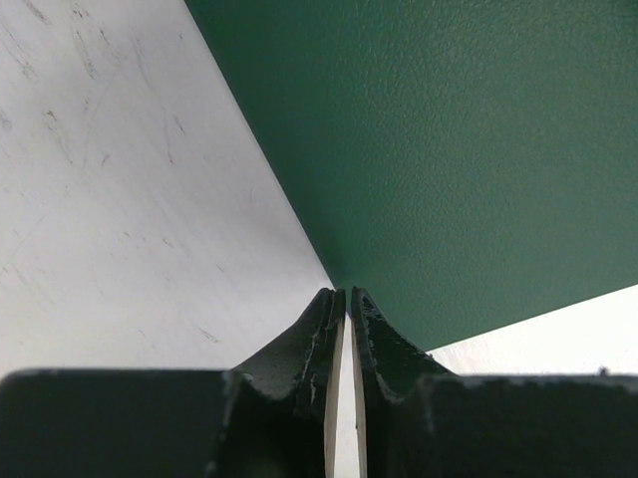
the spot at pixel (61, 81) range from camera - 14.3 centimeters
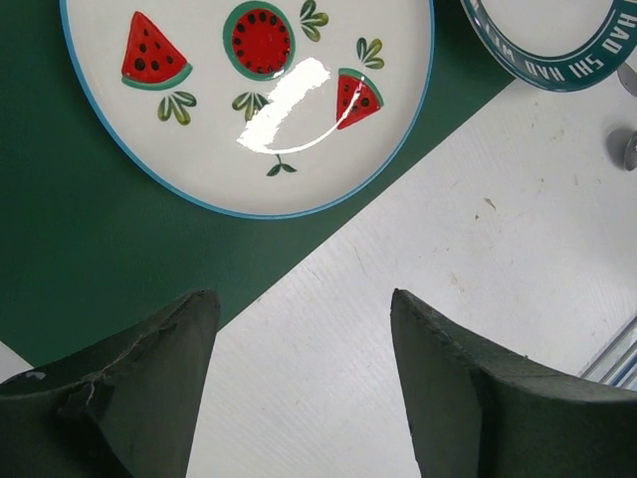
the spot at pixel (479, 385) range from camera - 7.4 centimeters
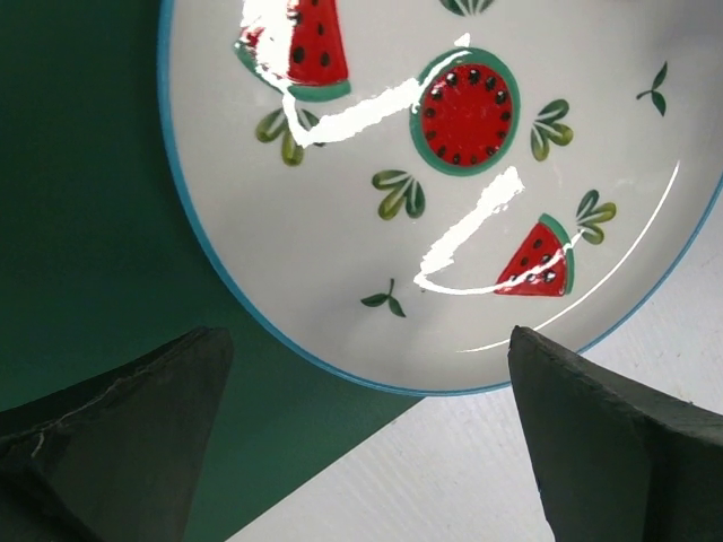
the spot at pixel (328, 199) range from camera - 16.5 centimeters
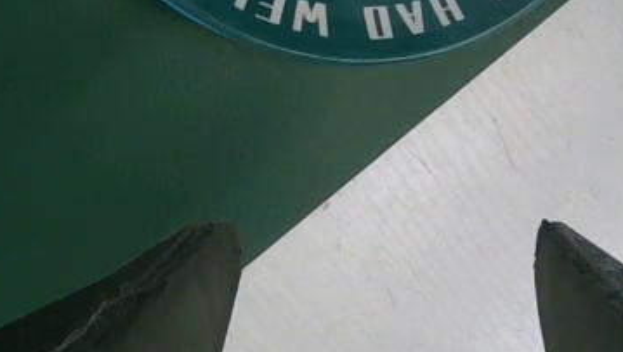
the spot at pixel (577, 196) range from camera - 31.9 centimeters
